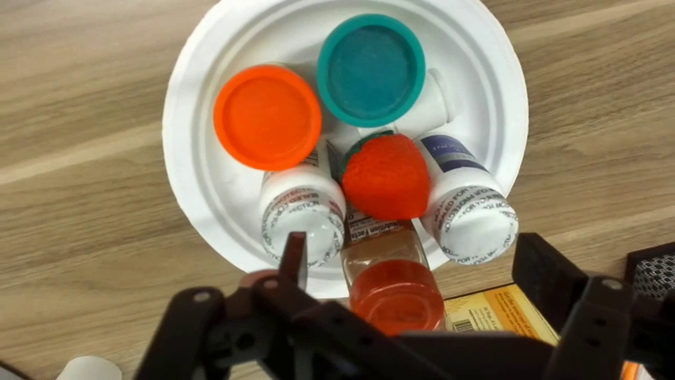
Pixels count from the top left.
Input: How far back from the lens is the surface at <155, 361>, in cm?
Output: 8.4 centimetres.
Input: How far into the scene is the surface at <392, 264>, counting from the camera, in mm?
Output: 182 millimetres.
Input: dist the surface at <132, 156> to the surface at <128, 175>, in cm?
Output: 1.4 centimetres.
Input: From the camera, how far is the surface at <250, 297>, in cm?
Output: 11.3 centimetres.
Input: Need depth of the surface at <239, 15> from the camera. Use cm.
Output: 19.8 centimetres.
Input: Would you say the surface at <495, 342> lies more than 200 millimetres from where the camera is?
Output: No.
